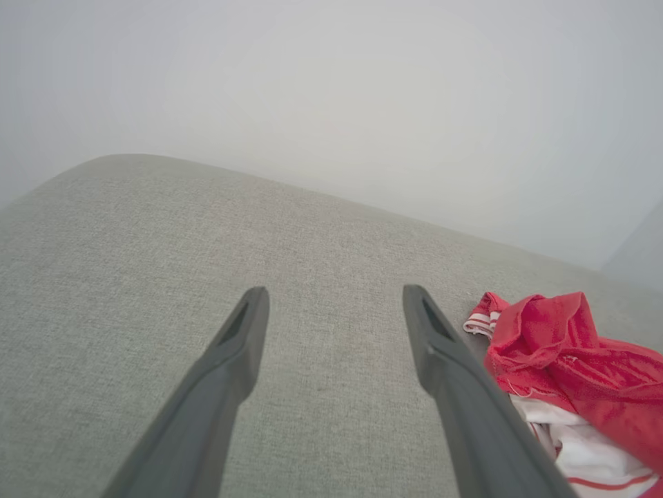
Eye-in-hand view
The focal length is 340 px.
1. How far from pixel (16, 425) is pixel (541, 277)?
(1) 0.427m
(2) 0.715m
(1)
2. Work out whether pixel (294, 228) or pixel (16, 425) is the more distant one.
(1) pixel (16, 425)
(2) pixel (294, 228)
(2)
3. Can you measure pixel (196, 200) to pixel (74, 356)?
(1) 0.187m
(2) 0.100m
(1)
